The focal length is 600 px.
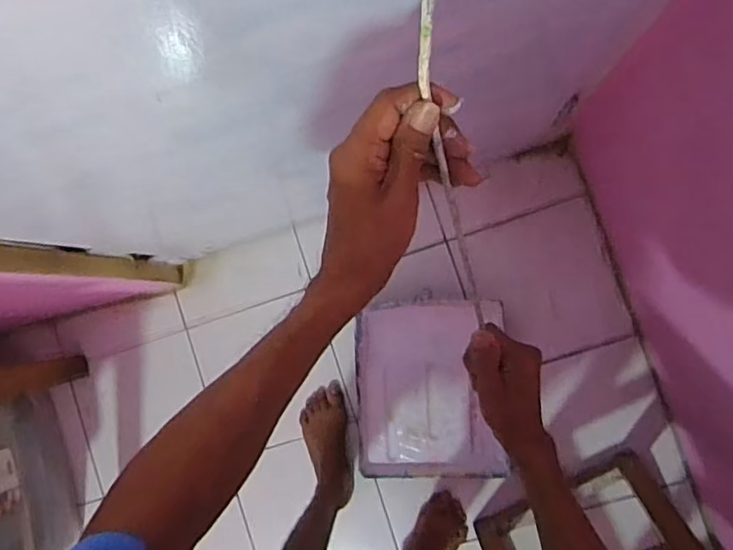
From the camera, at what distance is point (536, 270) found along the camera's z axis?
1.200 m

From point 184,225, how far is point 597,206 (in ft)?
2.621

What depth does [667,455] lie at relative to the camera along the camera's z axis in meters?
1.178

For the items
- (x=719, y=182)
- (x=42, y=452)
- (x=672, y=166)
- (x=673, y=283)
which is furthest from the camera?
(x=42, y=452)

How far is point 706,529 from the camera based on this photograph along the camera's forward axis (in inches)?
45.06

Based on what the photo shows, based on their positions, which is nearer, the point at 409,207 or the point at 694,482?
the point at 409,207

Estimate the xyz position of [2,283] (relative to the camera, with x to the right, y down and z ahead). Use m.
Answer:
(-0.707, 0.017, 1.155)

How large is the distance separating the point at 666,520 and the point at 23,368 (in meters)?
1.244

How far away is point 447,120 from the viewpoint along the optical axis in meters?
0.375

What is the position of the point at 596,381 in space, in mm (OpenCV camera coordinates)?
(455, 210, 1189)

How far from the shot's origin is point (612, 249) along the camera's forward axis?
115.6cm

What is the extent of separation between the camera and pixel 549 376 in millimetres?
1215

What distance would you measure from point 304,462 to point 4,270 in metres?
0.712

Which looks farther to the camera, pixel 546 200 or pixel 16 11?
pixel 546 200

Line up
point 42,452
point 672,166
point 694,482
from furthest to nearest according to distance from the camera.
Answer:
point 42,452 → point 694,482 → point 672,166

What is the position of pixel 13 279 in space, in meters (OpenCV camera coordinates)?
(-0.692, 0.009, 1.163)

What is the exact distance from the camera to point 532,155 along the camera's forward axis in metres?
1.137

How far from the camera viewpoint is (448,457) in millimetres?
1185

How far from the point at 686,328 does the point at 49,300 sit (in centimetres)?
118.8

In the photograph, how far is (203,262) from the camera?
49.42 inches

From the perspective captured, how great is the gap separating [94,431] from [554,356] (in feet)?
3.311

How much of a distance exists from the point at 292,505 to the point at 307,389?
0.247 metres

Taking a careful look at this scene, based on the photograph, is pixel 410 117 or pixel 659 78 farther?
pixel 659 78
